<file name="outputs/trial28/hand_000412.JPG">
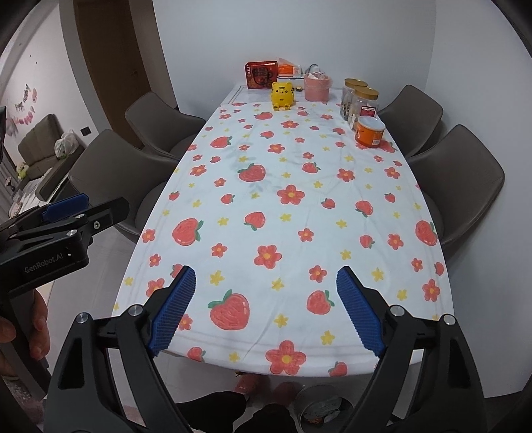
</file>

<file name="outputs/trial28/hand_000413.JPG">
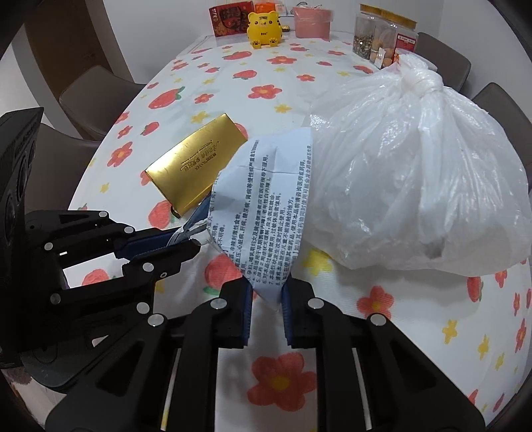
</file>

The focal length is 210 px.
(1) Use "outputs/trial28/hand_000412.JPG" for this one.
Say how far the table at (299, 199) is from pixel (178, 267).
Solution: ~32.8 cm
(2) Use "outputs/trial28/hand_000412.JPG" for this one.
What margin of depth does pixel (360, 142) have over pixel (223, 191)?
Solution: About 9.5 cm further away.
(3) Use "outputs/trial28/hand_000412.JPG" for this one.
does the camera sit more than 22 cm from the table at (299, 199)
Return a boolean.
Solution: true
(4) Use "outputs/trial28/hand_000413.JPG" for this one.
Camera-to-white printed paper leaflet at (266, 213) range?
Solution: Looks like 9.3 cm.
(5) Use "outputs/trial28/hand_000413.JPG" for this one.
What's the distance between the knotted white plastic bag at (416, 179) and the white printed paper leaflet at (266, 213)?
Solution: I get 6.7 cm.
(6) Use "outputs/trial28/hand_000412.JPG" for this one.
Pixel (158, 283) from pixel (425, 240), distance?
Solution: Close to 64.6 cm.
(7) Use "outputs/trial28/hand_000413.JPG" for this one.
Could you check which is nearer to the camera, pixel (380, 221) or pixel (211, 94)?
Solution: Pixel (380, 221) is closer to the camera.
